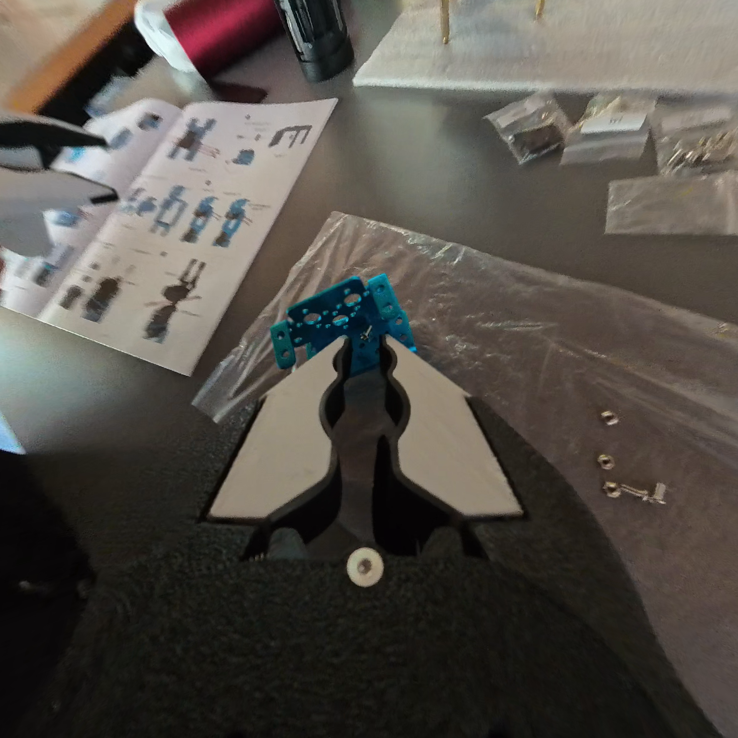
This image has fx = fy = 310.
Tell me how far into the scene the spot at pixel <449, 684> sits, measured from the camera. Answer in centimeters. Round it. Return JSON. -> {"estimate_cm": 4}
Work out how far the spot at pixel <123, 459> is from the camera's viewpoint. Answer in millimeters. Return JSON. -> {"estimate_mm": 213}
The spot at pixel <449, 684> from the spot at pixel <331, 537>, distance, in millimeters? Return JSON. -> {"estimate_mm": 130}
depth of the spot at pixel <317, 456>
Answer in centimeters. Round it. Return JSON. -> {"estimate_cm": 8}
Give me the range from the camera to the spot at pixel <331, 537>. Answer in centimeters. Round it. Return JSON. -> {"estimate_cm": 16}
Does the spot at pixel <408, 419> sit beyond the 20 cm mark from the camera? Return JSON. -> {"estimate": false}
